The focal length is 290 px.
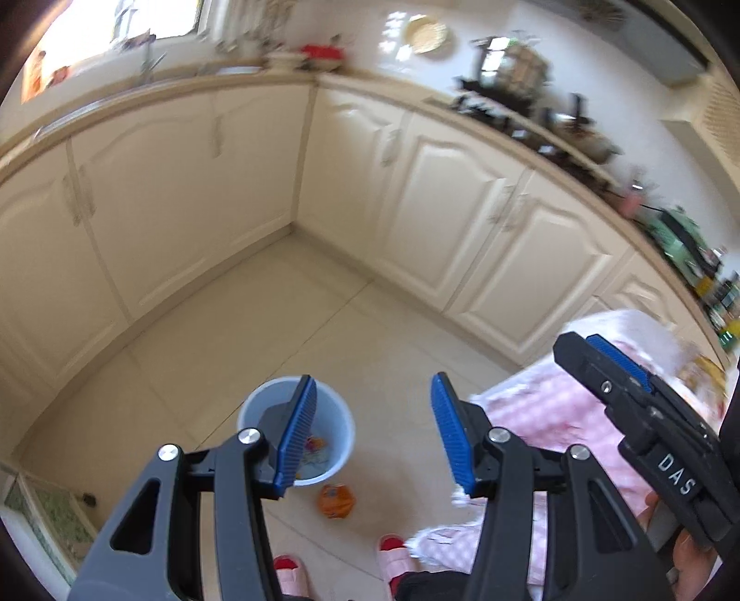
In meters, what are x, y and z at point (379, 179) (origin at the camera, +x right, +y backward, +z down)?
(0.021, -0.942, -0.461)

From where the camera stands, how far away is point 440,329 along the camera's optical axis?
3.913 feet

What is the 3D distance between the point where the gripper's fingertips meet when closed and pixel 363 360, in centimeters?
87.9

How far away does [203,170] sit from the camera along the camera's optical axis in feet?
2.24

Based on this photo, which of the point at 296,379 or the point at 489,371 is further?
the point at 489,371

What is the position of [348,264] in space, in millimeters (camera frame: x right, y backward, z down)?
(-114, -1292, -205)

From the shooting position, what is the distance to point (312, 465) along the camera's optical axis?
0.69 meters

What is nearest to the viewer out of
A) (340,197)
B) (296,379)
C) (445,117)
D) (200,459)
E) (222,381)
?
(200,459)

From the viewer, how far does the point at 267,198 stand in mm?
1033

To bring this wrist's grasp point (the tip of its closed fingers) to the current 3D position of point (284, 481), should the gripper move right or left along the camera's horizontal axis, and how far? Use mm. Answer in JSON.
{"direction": "left", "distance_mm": 24}

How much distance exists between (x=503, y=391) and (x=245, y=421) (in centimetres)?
51.1

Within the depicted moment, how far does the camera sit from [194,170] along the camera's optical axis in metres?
0.65

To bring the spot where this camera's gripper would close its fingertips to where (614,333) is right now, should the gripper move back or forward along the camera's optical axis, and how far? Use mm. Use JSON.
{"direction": "forward", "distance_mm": 169}

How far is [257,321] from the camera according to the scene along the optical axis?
3.221 ft

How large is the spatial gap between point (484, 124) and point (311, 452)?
1103 millimetres

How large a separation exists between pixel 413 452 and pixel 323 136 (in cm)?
116.2

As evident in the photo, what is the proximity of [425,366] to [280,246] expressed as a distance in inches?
33.30

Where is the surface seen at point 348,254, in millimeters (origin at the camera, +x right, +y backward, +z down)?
(-108, -1238, -240)

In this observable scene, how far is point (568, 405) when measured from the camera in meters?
0.29

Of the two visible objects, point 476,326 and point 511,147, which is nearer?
point 511,147

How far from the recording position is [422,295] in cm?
113.9

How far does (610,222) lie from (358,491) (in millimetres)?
1066

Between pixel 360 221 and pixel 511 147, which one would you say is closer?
pixel 511 147

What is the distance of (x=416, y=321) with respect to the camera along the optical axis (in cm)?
118.8

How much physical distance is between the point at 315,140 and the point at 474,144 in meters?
0.61

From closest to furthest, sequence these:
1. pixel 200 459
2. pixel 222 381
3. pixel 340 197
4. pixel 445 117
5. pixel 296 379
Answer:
pixel 200 459 < pixel 296 379 < pixel 445 117 < pixel 222 381 < pixel 340 197

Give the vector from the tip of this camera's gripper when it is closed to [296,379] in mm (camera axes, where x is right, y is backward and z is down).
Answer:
(-174, -491, 125)
